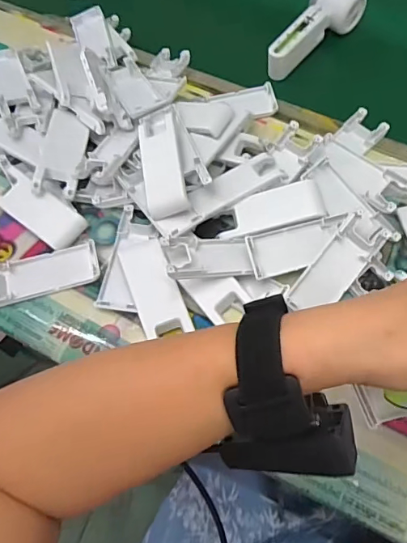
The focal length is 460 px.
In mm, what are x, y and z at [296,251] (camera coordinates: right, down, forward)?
(83, -19, 407)

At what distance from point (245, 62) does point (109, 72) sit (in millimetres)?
366

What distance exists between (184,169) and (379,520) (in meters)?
0.321

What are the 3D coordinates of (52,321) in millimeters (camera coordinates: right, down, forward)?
(-126, 40, 413)

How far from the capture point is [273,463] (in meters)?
0.261

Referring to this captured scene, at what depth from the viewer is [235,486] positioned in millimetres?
455

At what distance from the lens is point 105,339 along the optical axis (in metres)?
0.404

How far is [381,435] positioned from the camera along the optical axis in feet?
1.163

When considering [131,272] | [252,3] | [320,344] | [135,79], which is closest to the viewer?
[320,344]

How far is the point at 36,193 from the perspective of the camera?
0.444 meters

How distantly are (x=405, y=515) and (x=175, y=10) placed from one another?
0.744 m

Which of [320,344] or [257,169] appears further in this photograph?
[257,169]

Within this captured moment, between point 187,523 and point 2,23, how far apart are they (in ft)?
1.980

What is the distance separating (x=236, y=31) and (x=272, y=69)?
0.293 m

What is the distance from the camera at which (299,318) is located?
218 millimetres

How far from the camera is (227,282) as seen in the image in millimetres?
402

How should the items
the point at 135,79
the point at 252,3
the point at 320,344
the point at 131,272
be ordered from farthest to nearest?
the point at 252,3, the point at 135,79, the point at 131,272, the point at 320,344

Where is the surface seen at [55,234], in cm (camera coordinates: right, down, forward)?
(-13.5, -3.6, 44.2)

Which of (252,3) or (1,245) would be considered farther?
(252,3)

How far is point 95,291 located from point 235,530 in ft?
0.816

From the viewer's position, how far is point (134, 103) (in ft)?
1.569

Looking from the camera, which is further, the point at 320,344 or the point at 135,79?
the point at 135,79

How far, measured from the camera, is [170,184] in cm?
41.3
